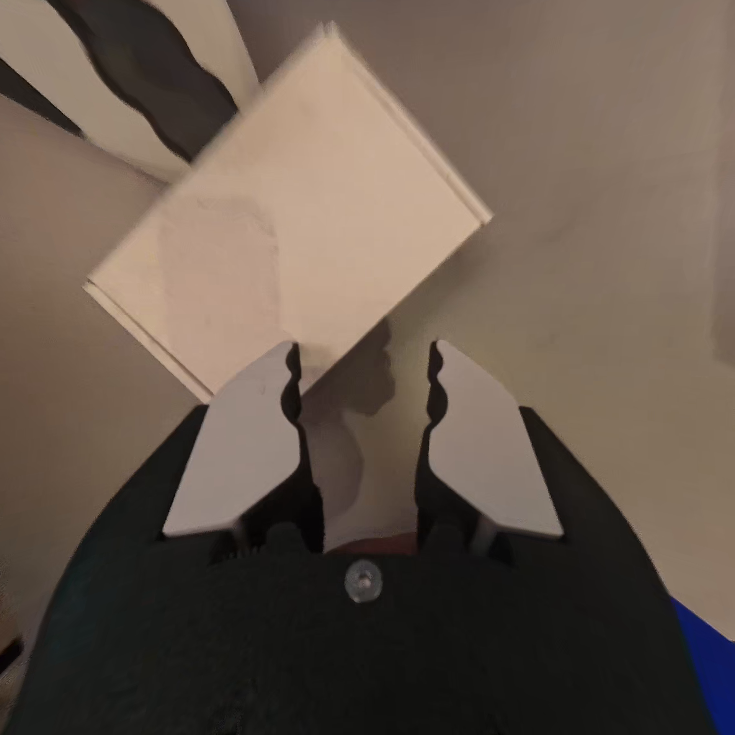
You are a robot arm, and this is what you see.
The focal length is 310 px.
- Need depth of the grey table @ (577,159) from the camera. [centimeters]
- about 18.5 centimeters
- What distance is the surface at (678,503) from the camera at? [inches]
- about 8.6 inches
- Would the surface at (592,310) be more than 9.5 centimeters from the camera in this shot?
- yep
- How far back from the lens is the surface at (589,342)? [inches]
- about 7.9 inches
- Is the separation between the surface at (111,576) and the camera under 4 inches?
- yep
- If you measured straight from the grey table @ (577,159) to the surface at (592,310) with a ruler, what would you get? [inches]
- about 3.6 inches
